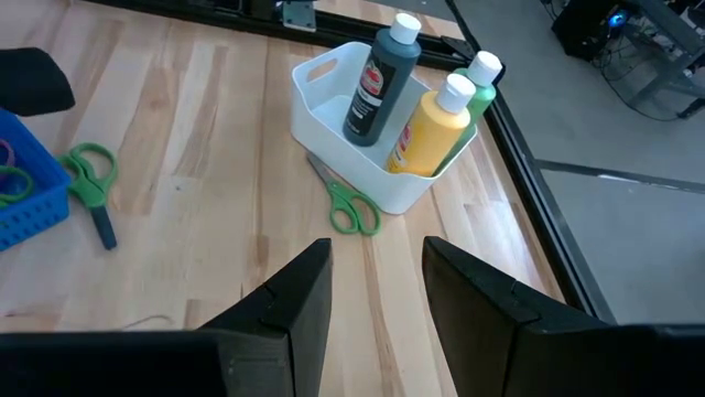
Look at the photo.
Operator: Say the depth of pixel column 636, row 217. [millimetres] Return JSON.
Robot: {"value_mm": 2054}
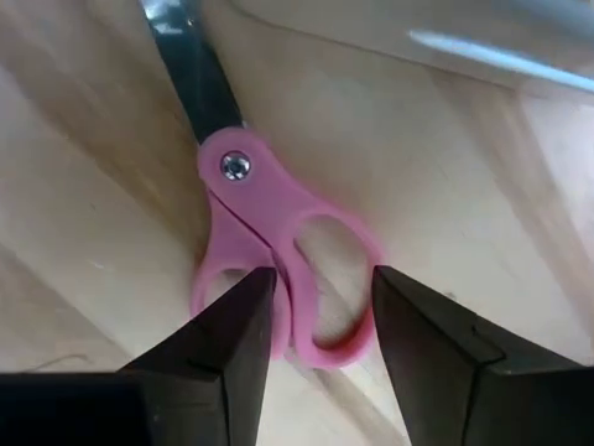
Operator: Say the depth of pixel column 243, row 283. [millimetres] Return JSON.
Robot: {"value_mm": 94}
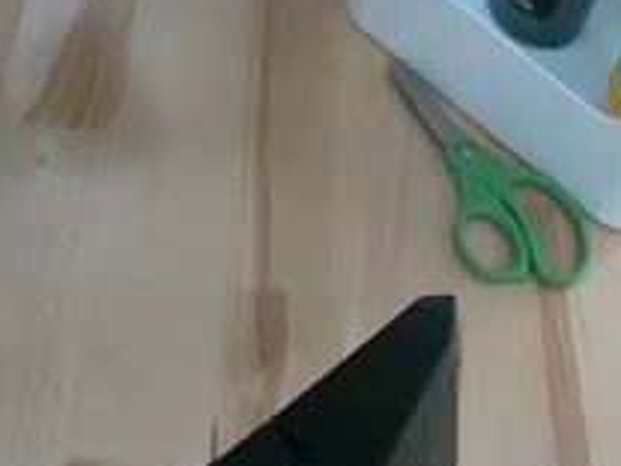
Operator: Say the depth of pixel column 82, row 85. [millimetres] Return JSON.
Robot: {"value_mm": 406}
